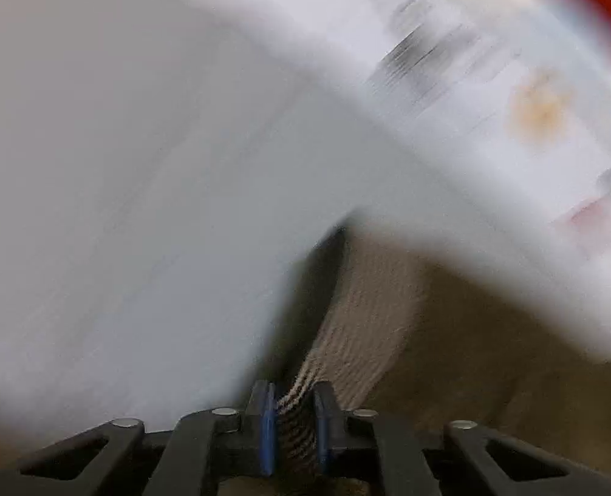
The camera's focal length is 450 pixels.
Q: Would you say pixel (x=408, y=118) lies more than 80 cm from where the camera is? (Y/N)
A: N
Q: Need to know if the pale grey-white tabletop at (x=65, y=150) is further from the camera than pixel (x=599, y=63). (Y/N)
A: N
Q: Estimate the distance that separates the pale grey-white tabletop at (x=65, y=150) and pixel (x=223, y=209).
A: 10.3 cm
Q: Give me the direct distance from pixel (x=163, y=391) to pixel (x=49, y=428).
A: 6.3 cm
